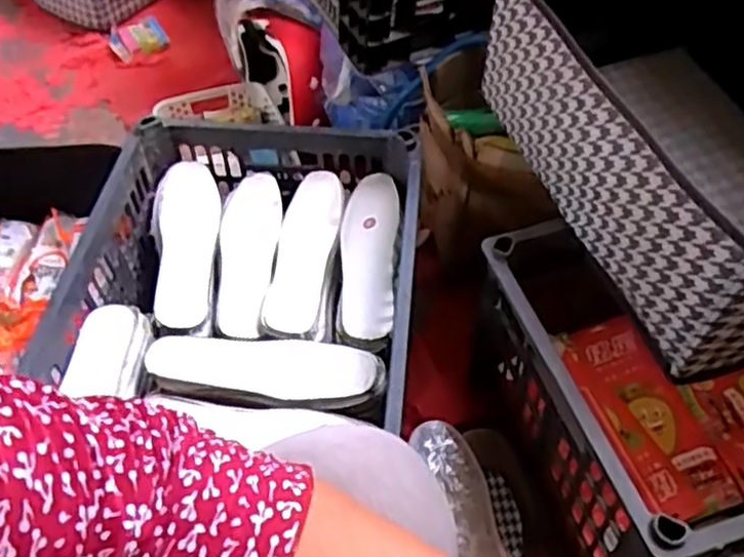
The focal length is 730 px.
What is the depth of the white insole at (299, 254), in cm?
83.0
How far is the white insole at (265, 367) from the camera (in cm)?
74.3
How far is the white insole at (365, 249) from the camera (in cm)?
81.4
